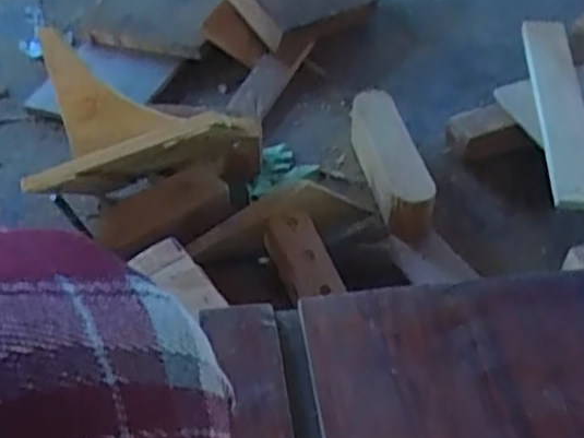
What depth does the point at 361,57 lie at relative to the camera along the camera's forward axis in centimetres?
112.5

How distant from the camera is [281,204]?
0.738 m

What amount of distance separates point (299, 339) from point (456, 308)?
0.115 m

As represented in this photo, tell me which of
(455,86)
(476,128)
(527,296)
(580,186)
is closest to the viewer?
(527,296)

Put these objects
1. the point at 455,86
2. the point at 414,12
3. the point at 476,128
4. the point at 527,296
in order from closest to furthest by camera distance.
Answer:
the point at 527,296
the point at 476,128
the point at 455,86
the point at 414,12

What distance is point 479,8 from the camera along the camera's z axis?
46.04 inches

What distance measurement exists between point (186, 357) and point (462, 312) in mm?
366

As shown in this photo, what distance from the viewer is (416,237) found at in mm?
817

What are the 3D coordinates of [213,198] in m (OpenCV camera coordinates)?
(-0.087, -0.023, 0.838)

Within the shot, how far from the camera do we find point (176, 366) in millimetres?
196

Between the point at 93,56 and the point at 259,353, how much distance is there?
2.330 ft

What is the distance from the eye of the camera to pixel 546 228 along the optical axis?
32.70 inches

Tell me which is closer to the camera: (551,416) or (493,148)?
(551,416)

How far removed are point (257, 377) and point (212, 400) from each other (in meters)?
0.301

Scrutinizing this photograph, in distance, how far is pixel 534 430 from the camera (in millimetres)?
475

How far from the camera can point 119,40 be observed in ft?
3.344

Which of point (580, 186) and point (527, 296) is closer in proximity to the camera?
point (527, 296)

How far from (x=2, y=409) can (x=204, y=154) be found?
67.9 cm

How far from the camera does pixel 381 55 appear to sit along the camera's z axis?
1.150 meters

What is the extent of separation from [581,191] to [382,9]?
48.5 centimetres

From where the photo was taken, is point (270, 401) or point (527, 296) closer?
point (270, 401)

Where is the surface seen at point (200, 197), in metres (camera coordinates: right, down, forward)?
(-0.101, -0.024, 0.831)

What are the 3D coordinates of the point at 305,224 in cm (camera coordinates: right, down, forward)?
(1.3, 0.5, 76.5)
